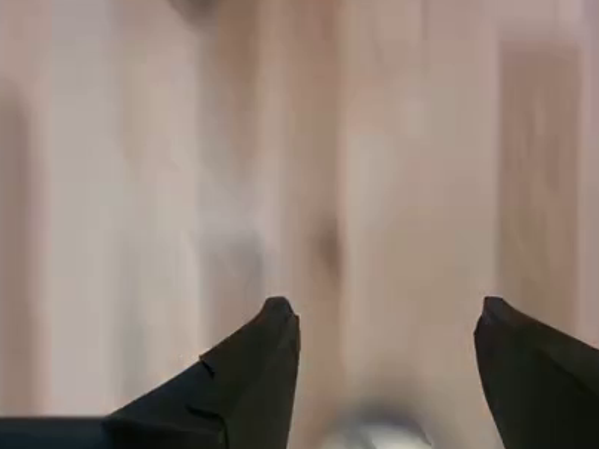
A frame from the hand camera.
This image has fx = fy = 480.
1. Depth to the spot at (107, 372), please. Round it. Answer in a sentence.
It's roughly 11 in from the lens.
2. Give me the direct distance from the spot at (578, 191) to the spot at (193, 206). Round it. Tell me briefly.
About 9 in, straight-line.
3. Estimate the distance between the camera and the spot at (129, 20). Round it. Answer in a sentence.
I'd estimate 11 in.
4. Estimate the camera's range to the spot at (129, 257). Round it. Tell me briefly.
Around 11 in.
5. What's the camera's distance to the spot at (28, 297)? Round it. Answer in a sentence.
It's 11 in away.
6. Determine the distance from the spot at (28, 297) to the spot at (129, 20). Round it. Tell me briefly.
Straight line: 7 in.
